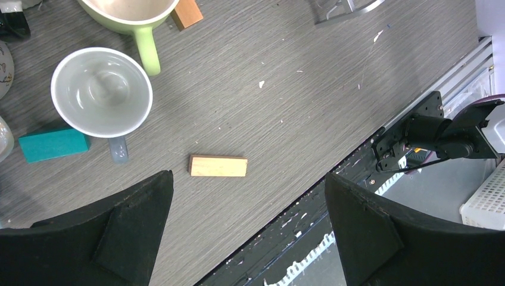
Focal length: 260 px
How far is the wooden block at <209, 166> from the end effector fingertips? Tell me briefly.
18.3 cm from the fingertips.
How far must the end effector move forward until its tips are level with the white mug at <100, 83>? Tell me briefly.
13.3 cm along the approach axis.
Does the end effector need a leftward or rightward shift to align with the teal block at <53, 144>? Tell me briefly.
I'm going with left.
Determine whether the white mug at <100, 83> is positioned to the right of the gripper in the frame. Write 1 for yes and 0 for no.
0
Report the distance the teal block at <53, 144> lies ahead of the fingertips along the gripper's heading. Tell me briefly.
Approximately 7.1 cm.
